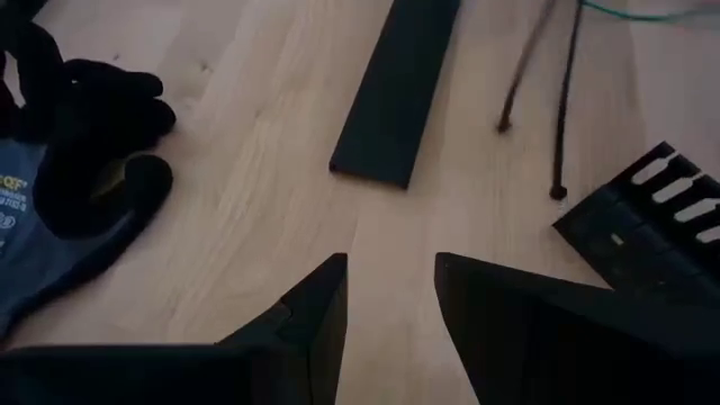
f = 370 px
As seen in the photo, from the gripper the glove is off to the left.
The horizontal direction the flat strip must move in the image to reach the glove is left.
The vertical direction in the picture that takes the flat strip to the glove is down.
